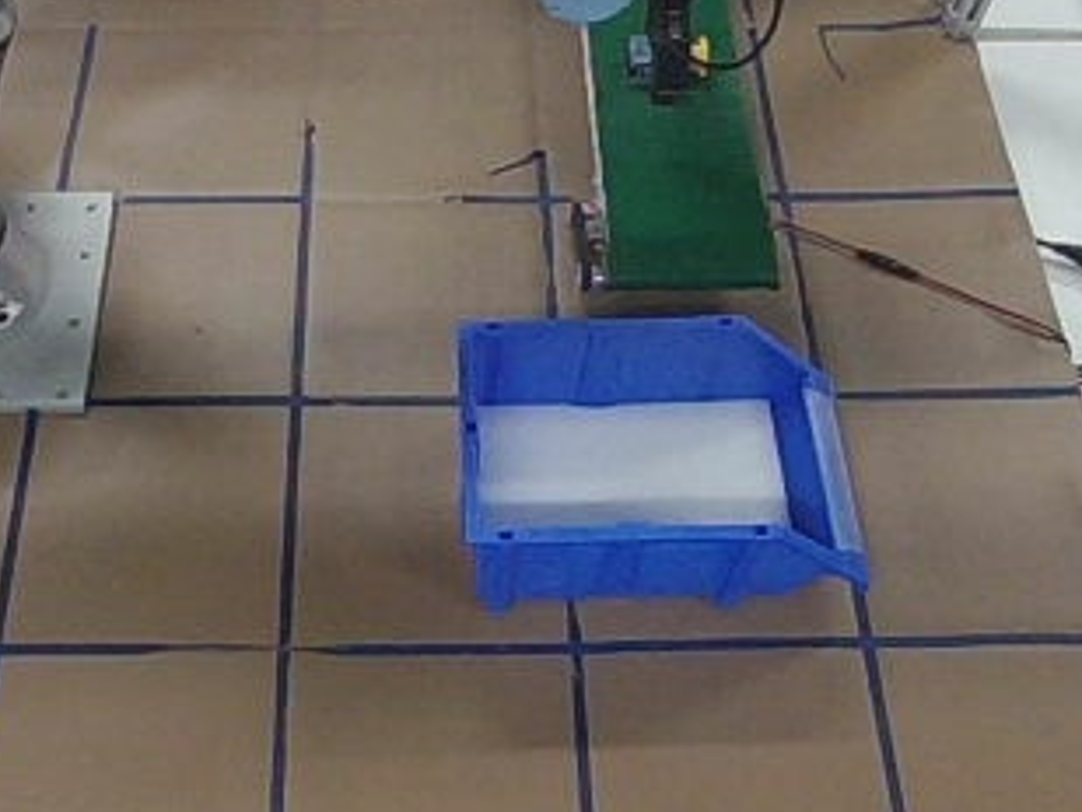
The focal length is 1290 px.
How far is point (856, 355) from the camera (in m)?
1.196
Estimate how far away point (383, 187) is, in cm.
130.6
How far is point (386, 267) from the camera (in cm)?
125.5
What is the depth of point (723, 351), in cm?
108.1
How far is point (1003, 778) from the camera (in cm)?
100.2
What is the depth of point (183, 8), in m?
1.442
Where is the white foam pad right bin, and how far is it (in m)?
(544, 463), 1.114 m
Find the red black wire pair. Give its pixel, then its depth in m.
(894, 271), 1.246 m
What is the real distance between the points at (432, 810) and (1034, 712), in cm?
48.6
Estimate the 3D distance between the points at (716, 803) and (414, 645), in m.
0.267
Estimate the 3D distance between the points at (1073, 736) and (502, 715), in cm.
44.9
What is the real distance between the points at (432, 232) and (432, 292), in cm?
7.4
